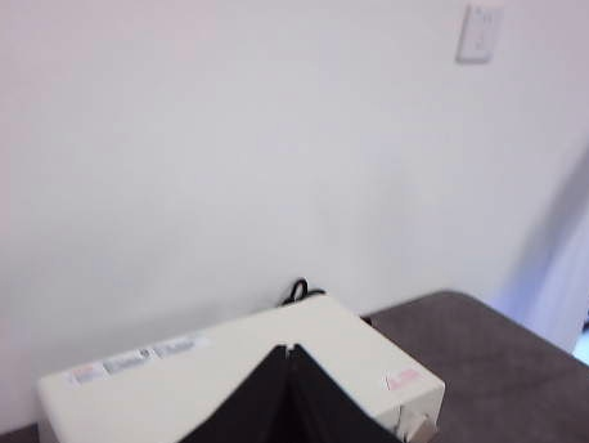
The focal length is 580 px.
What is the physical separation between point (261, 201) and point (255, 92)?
16.4cm

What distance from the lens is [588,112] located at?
1.291 metres

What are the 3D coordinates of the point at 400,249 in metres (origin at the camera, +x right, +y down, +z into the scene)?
(0.201, 0.053, 1.108)

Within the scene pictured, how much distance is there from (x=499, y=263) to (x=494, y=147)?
31.2cm

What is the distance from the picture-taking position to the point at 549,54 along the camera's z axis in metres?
1.134

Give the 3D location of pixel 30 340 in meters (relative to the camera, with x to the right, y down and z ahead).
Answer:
(-0.340, 0.153, 0.744)

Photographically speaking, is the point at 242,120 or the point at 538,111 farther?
the point at 538,111

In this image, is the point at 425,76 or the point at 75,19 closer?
the point at 75,19

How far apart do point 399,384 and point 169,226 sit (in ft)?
1.239

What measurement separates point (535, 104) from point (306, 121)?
1.829 ft

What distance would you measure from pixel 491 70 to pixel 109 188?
0.704 m

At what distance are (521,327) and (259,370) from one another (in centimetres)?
112.0

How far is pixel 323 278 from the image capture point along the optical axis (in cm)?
101.9

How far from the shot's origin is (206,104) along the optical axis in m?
0.761

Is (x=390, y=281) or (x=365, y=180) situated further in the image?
(x=390, y=281)

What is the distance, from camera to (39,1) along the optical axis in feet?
1.998

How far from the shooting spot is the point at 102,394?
0.551 meters

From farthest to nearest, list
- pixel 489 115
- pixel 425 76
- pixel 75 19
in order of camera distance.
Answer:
pixel 489 115, pixel 425 76, pixel 75 19

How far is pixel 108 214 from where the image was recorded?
0.741 m

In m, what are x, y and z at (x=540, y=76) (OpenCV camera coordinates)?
(0.472, -0.277, 1.144)

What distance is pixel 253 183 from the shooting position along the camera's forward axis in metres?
0.853

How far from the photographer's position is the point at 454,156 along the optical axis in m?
1.092

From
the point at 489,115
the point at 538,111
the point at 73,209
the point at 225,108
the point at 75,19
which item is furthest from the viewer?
the point at 538,111
